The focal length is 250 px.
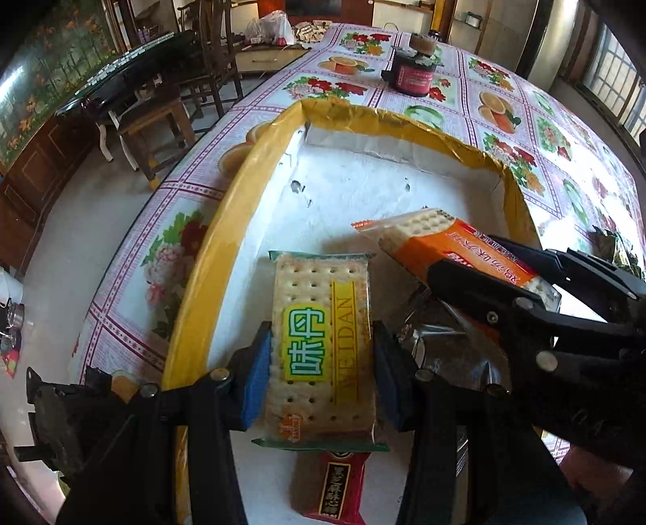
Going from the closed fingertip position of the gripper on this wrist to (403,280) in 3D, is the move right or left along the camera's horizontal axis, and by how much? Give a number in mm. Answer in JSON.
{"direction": "right", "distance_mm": 49}

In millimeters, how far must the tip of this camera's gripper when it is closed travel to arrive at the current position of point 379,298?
38

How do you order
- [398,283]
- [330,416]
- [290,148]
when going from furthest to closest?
[290,148] > [398,283] > [330,416]

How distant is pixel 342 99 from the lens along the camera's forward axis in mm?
234

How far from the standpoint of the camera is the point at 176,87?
2.912ft

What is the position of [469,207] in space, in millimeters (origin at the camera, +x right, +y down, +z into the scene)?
(121, -48, 171)

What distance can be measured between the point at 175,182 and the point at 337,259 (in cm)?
15.5

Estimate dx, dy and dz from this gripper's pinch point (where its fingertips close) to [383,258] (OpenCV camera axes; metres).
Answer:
(0.039, -0.040, 0.018)

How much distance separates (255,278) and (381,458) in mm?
124

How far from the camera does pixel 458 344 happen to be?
116 mm

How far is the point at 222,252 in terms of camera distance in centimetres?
11.0

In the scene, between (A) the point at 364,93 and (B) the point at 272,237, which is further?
(A) the point at 364,93

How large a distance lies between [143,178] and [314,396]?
1.679 meters

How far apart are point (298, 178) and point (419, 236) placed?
99 mm

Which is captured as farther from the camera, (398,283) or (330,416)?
(398,283)

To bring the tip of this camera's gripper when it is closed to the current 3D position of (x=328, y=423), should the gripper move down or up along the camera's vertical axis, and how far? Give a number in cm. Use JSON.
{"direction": "down", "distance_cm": 3.0}

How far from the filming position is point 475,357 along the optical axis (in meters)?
0.110

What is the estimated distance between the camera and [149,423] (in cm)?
5.0

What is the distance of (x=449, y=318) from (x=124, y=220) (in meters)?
1.543

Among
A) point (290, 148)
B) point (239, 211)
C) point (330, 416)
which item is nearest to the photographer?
point (330, 416)

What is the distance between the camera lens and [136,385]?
4.31 inches

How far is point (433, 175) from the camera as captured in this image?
18.1cm

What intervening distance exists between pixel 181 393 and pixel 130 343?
0.294 ft

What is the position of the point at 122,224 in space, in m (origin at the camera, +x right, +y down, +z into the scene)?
(-1.119, -0.240, 1.059)

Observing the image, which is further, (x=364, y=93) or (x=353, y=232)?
(x=364, y=93)

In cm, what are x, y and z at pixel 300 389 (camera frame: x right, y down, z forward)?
(-0.8, 5.1, 9.5)

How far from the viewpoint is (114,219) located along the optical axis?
107.5 cm
